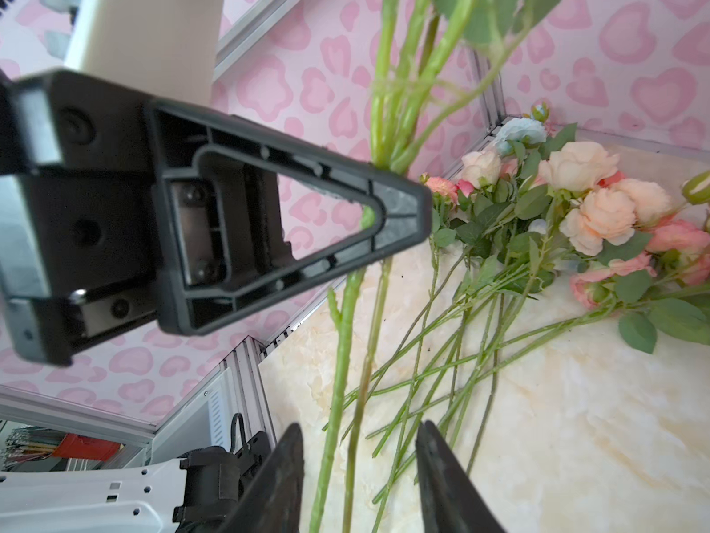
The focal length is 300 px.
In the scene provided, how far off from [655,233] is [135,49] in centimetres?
45.2

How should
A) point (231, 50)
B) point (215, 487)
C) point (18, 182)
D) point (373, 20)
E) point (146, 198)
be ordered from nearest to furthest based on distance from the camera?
point (18, 182), point (146, 198), point (215, 487), point (231, 50), point (373, 20)

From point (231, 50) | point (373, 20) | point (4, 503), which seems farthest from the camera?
point (373, 20)

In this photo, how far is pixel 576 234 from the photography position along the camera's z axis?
34.4 centimetres

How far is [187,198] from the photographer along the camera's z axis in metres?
0.088

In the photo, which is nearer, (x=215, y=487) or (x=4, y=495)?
(x=4, y=495)

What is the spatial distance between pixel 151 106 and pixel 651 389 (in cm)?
44.3

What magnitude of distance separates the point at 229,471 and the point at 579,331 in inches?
17.96

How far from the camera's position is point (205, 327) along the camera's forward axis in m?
0.093

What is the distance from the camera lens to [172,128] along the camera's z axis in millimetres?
84

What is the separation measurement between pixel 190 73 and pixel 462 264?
1.492 feet

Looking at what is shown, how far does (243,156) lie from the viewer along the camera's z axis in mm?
83

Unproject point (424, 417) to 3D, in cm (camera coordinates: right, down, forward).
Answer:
(9.2, 18.7, 39.5)

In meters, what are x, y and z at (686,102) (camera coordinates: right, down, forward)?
(0.439, -0.204, 0.392)

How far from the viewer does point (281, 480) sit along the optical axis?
70mm

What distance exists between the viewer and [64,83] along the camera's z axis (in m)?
0.067

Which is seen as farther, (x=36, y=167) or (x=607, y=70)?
(x=607, y=70)

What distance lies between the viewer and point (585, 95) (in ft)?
1.626

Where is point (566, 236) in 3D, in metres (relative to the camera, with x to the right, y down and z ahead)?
(0.255, -0.033, 0.357)

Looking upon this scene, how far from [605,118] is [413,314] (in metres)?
0.439

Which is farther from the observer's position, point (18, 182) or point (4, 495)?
point (4, 495)

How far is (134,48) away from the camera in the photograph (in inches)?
3.66

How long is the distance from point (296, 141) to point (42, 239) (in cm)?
6.4
